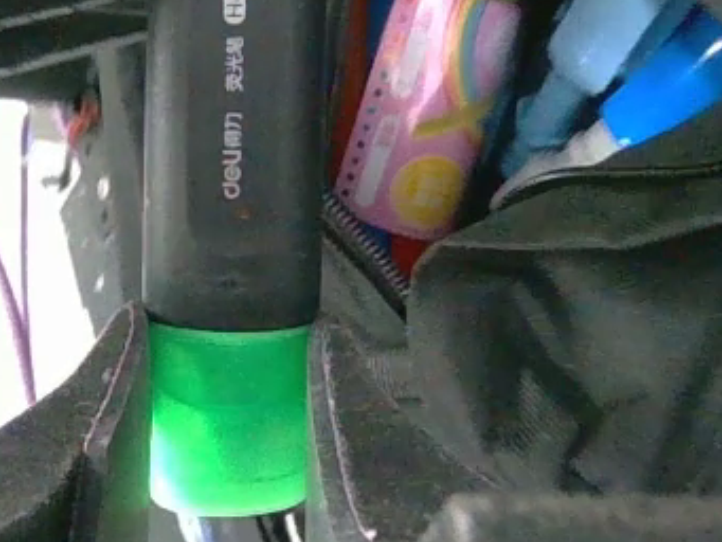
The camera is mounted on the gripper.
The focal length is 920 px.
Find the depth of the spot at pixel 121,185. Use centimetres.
~43.9cm
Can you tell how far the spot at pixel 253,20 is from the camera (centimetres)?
~13.0cm
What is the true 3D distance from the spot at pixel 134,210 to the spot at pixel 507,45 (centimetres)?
~25.5cm
